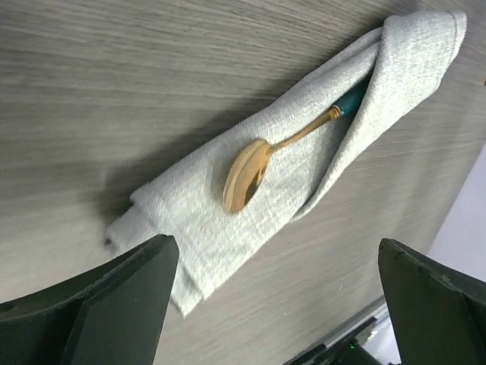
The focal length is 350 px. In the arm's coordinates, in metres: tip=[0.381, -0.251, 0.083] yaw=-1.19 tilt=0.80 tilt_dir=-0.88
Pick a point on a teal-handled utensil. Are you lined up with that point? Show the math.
Teal-handled utensil: pixel (246, 172)
Spot straight below the gripper: (214, 197)
Offset right in the image ≈ 0.019 m
Offset up in the image ≈ 0.007 m
Image right, in the arm's axes = (cos(yaw), sin(yaw)) = (cos(-1.19), sin(-1.19)) = (0.372, -0.928)
Image up, in the arm's axes = (-sin(yaw), cos(yaw)) = (0.928, 0.372)
Move = offset right × image right + offset up × image up = 0.019 × (0.372, -0.928) + 0.007 × (0.928, 0.372) = (0.014, -0.015) m
Target = tip + move = (0.381, -0.251) + (0.014, -0.015) = (0.395, -0.266) m
Length of the move = √(0.014² + (-0.015)²) = 0.021 m
Lined up (within 0.02 m)? 0.021 ≥ 0.02, so no
